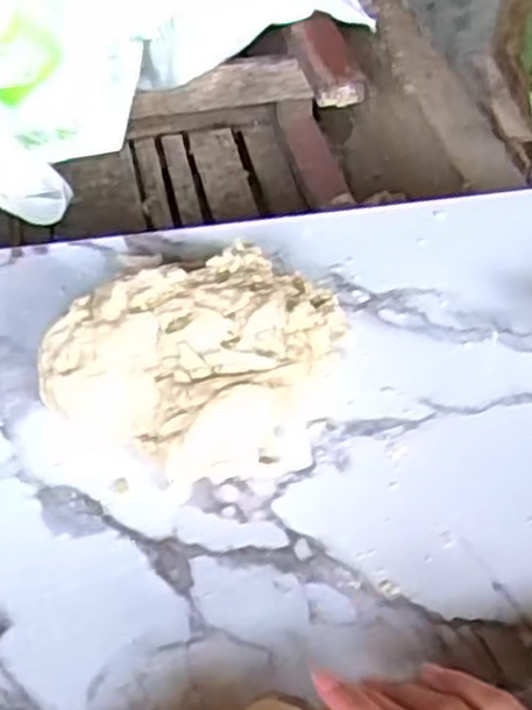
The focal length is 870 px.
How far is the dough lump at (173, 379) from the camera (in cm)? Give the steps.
Endpoints: (37, 360), (339, 360)
Physical size ≈ 17.2 cm
Size in pixels = 339 - 37 = 302 px
Depth = focal length * physical size / size in pixels = 870 * 17.2 / 302 = 49.5 cm
